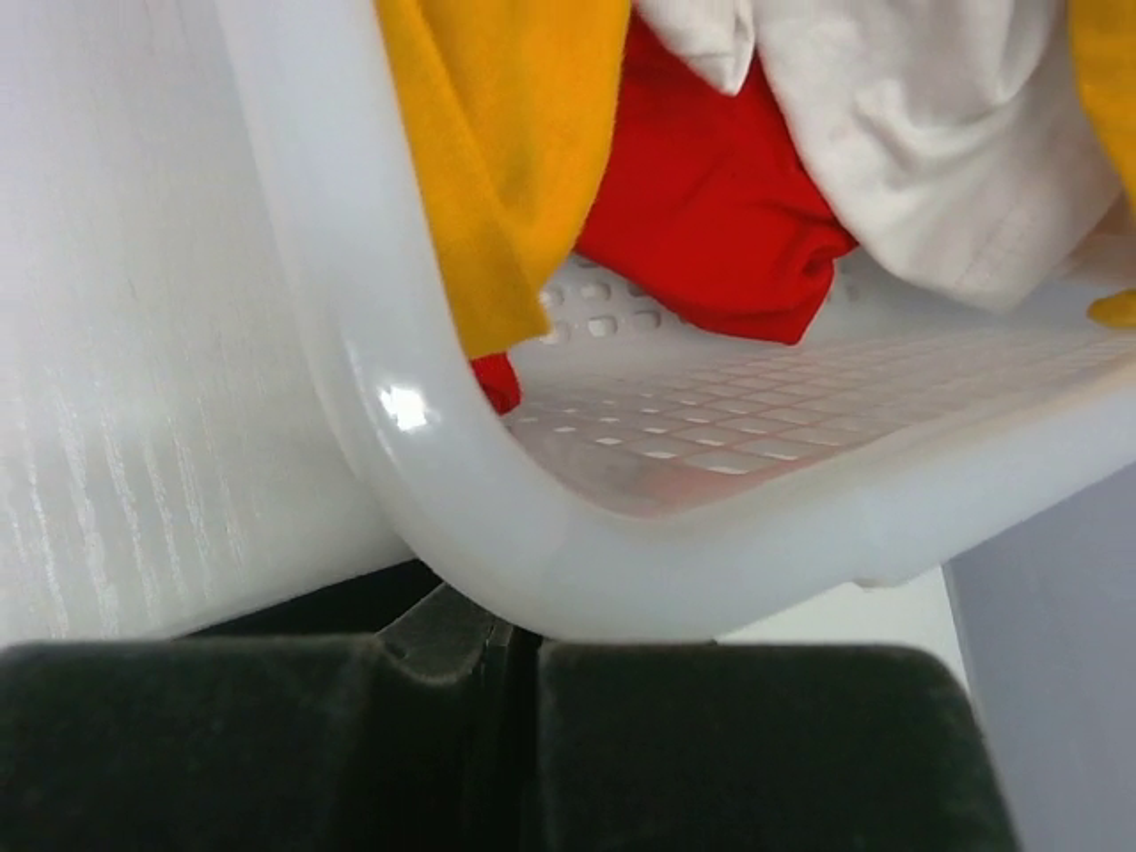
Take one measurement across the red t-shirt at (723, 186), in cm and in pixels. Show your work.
True span ≈ 7.0 cm
Endpoints: (677, 313), (764, 76)
Apparent span = √((764 - 677)² + (313 - 76)²) = 252 px
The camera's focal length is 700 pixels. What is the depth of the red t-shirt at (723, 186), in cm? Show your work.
Distance from the camera = focal length · true span / apparent span = 700 · 7.0 / 252 = 19.4 cm
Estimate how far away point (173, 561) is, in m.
0.14
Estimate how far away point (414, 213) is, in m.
0.07
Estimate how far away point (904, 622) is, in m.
0.26
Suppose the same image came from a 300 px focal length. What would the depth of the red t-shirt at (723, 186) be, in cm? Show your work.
Distance from the camera = focal length · true span / apparent span = 300 · 7.0 / 252 = 8.3 cm
